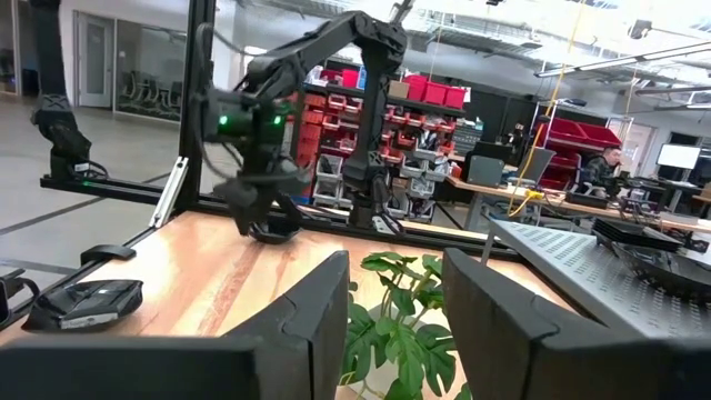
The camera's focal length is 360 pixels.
Please tell me the depth of point 681,153 as seen from the camera.

It's about 373.0 cm away.

Give the depth of point 434,139 relative to the camera.

Around 222.5 cm.

how far is it point 434,139 to point 660,368

approx 226.8 cm

How much distance lies between point 423,196 and point 681,153, point to point?

About 333.6 cm.

what is distance of point 448,309 to the camera

I'd estimate 9.7 cm.

What's the as-the-crow-flies distance from point 54,185 to point 448,309?

Just about 86.5 cm.

Check the photo: how much farther is point 423,196 than point 660,368?

Something like 221.9 cm.

Find the depth of point 317,357.

Maybe 6.3 cm.

